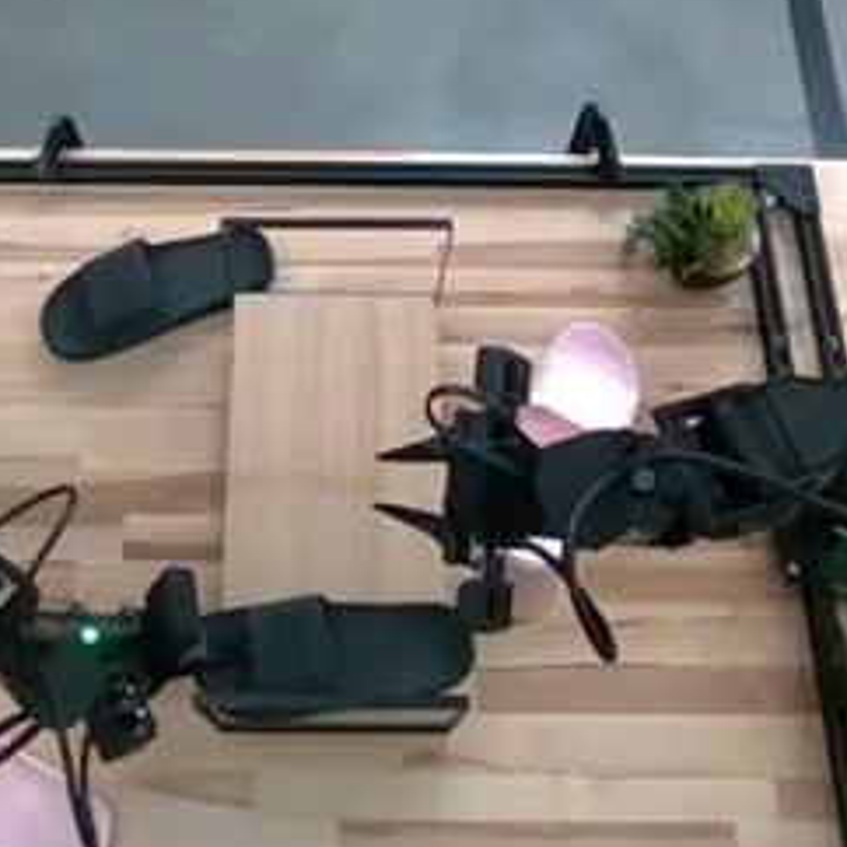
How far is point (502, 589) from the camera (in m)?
0.697
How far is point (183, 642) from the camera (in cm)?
83.2
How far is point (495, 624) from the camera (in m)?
0.687
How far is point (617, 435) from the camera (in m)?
0.591
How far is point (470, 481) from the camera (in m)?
0.644
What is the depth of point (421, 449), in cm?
73.8
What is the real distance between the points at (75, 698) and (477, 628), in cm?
29.0
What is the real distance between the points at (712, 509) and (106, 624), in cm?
48.0
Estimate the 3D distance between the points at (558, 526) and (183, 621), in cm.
30.9
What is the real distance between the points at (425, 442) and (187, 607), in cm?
23.8
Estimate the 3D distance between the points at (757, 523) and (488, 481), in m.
0.149
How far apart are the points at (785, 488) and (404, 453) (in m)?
0.240
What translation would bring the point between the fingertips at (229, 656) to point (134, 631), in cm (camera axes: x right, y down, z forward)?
-6.9, -3.7, -6.5
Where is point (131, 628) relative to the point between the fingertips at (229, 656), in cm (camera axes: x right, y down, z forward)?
-7.2, -4.0, -6.4
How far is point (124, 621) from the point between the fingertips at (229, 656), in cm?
10.8
